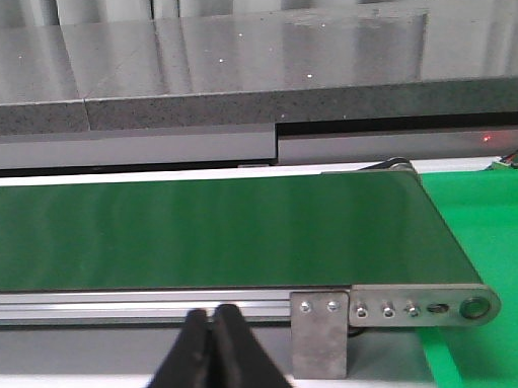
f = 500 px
### What's the sideways correction so the jaws line up with the green tray at (483, 367)?
6.7 inches to the right

### How far ahead, along the approach direction, is the green tray at (483, 367) from the gripper fingers?
6.6 inches

